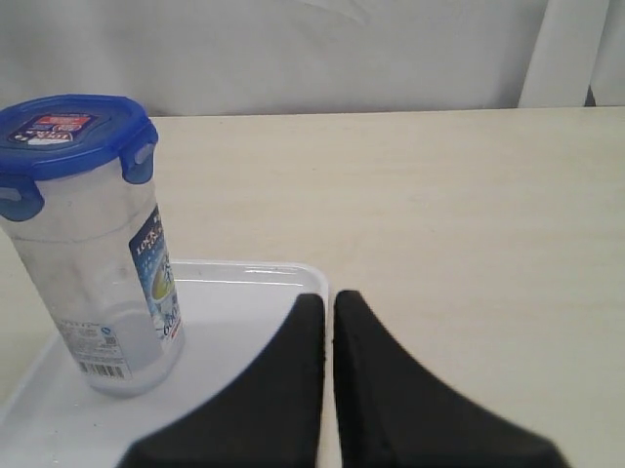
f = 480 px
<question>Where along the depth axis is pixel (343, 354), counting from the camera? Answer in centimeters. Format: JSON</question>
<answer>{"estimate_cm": 10}</answer>
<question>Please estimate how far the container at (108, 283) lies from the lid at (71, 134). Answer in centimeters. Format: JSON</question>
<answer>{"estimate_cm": 8}</answer>
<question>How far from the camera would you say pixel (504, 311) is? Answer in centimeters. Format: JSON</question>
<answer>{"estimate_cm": 37}</answer>
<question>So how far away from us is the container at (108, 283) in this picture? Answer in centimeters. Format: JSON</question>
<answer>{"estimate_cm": 24}</answer>
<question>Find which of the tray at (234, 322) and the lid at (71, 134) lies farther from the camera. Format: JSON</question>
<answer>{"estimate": "tray"}</answer>
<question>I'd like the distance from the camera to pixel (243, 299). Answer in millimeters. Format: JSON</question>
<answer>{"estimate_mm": 385}</answer>
